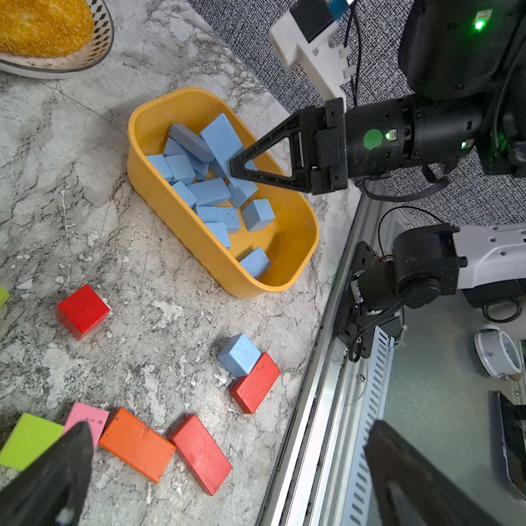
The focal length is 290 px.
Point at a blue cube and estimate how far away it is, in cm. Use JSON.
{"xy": [237, 357], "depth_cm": 29.8}
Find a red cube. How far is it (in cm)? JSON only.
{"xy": [83, 311], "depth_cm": 24.0}
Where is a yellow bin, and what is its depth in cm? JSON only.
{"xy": [191, 106], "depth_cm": 36.6}
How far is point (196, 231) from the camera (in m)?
0.299
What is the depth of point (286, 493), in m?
0.303
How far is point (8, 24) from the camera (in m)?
0.276
